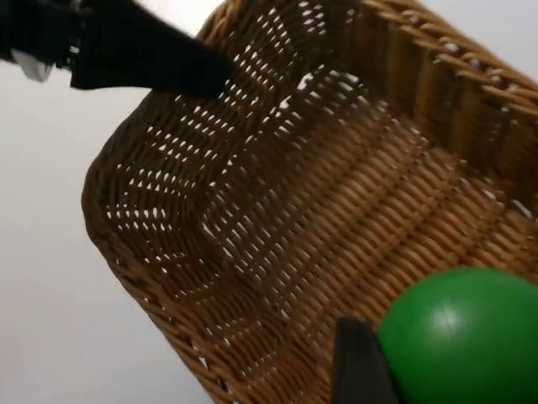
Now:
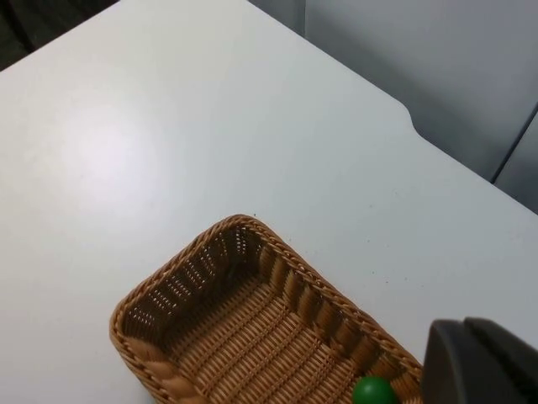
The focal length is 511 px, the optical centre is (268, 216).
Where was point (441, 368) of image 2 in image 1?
on the gripper
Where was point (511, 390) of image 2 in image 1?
on the gripper
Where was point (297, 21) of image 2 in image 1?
out of view
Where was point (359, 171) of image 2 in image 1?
out of view
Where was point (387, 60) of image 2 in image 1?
out of view
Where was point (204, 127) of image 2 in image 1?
out of view
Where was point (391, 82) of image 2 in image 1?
out of view
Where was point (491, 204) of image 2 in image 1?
out of view
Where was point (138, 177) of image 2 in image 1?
out of view
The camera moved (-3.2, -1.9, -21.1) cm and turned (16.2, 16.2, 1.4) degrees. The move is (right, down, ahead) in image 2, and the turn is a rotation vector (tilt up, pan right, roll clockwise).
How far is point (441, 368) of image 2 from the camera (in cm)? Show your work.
Same point in image 1: it moves with the camera, so can't triangulate
Depth by eye ≈ 10.8 cm
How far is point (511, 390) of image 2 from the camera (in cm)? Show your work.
Same point in image 1: it moves with the camera, so can't triangulate
Depth by eye ≈ 8.9 cm
